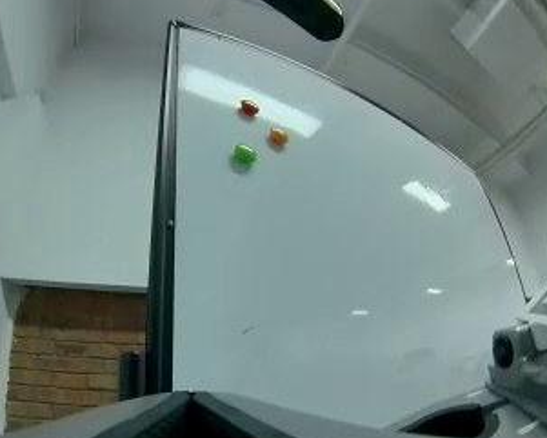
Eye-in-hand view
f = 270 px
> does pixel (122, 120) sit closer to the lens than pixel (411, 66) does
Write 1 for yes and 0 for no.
1
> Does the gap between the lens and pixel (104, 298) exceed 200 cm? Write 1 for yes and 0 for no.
0
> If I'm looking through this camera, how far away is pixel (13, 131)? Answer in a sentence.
Pixel (13, 131) appears at a camera distance of 70.3 cm.
